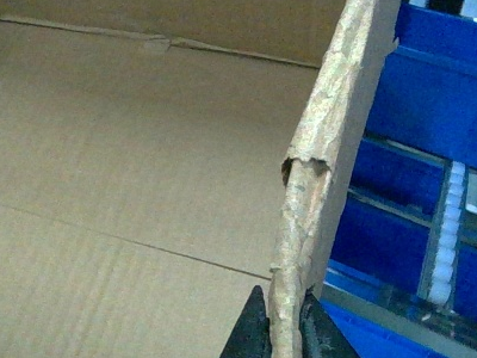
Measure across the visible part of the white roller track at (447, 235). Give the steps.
Actual size ≈ 4.2 cm
Endpoints: (430, 232), (459, 237)
Size in pixels = √((459 − 430)² + (237 − 232)²) = 29 px
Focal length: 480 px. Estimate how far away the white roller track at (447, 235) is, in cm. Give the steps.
Distance = focal length × actual size / size in pixels = 480 × 4.2 / 29 = 69.5 cm
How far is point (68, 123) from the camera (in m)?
0.324
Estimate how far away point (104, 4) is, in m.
0.321
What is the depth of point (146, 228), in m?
0.281
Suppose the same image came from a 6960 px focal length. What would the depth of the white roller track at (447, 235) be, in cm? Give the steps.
Distance = focal length × actual size / size in pixels = 6960 × 4.2 / 29 = 1008.0 cm
